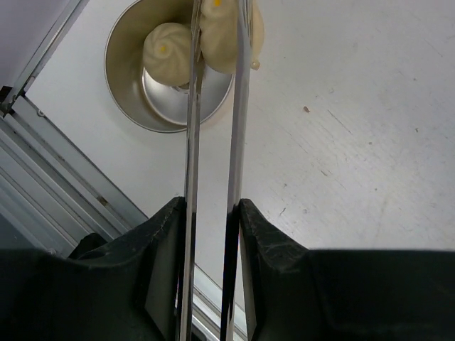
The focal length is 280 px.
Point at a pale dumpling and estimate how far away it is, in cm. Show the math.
Pixel: (166, 53)
Edges: (165, 84), (168, 22)
Size in pixels = √((168 − 165)² + (84 − 22)²) = 62 px
True size ≈ 5.6 cm
Depth = focal length × true size / size in pixels = 280 × 5.6 / 62 = 25.3 cm
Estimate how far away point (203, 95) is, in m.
0.293
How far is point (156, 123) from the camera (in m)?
0.282
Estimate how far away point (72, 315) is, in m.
0.048
